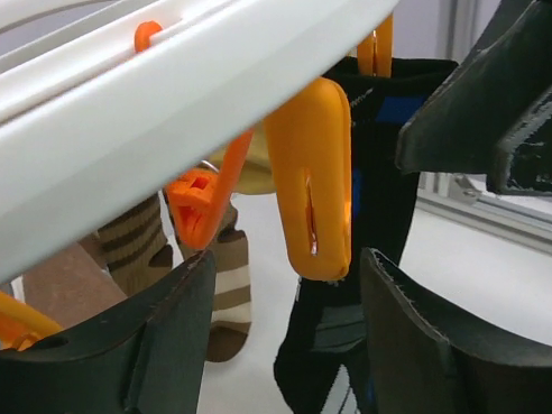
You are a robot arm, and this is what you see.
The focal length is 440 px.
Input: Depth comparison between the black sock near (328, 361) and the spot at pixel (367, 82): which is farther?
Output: black sock near (328, 361)
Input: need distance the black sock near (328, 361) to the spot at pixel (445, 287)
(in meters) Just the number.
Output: 0.339
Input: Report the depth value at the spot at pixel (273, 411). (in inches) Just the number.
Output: 18.0
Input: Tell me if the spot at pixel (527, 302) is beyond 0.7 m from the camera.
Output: no
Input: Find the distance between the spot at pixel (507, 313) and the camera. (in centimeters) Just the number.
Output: 52.6
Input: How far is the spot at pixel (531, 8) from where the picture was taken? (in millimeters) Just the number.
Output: 146
